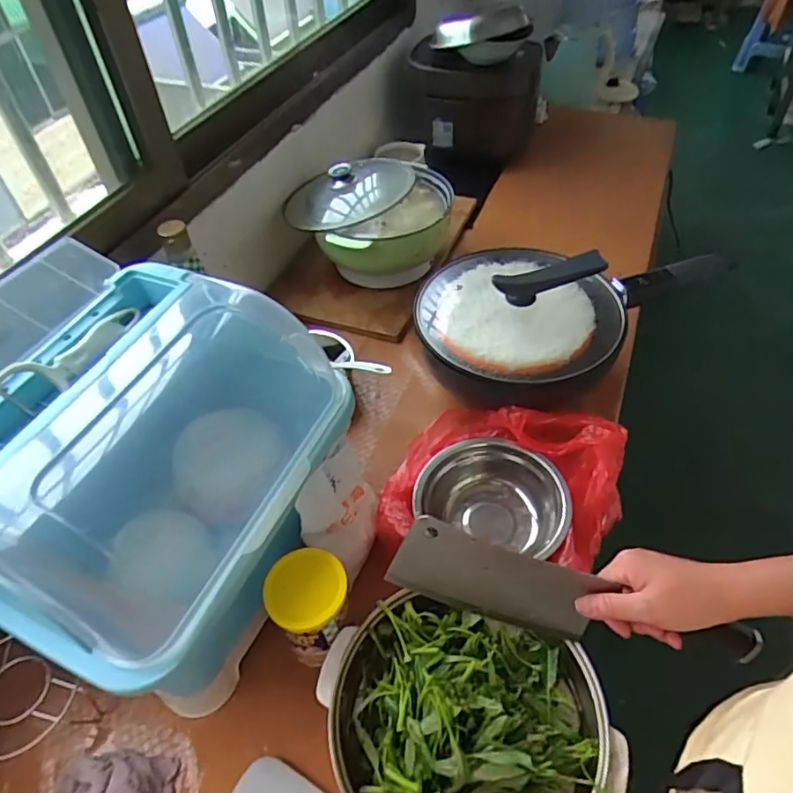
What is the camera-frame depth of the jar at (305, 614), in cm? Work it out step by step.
Edge pixels: (308, 546), (308, 666)
Physical size across the view ≈ 11.7 cm
Size in pixels = 666 - 546 = 120 px
Focal length ≈ 570 px
Distance = focal length * physical size / size in pixels = 570 * 11.7 / 120 = 55.6 cm
